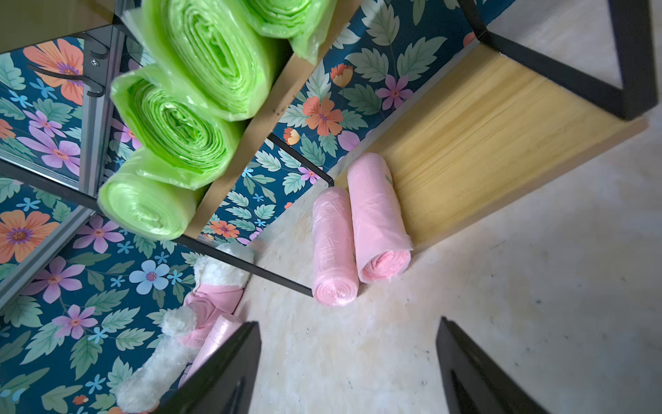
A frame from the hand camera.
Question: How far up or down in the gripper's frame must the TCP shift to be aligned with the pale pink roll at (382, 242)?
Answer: down 23mm

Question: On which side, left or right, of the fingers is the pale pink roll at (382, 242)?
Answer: right

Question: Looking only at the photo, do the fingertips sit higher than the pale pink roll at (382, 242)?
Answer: no

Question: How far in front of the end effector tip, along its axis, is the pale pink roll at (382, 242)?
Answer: approx. 91mm

